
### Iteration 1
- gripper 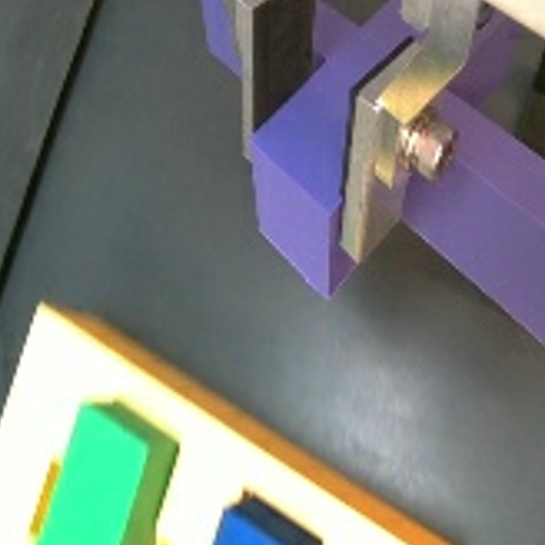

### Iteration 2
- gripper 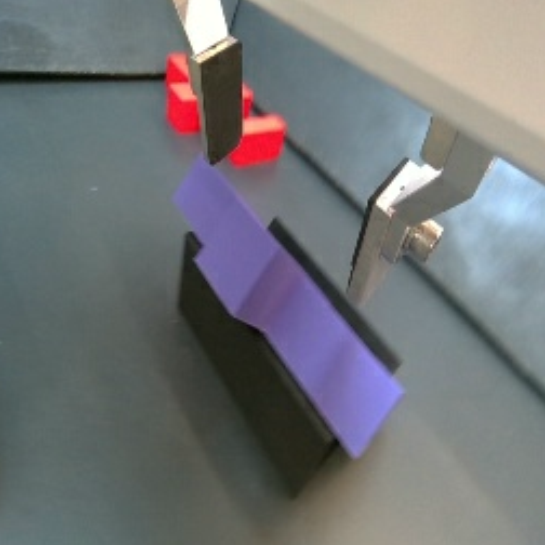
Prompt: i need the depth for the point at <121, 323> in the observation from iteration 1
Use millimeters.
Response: Depth: 322 mm.

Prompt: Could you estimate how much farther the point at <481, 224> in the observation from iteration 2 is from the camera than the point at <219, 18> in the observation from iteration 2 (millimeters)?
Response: Just about 190 mm.

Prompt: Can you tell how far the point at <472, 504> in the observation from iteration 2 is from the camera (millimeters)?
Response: Estimated at 211 mm.

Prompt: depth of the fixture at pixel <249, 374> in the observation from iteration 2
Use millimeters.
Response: It's roughly 184 mm from the lens.

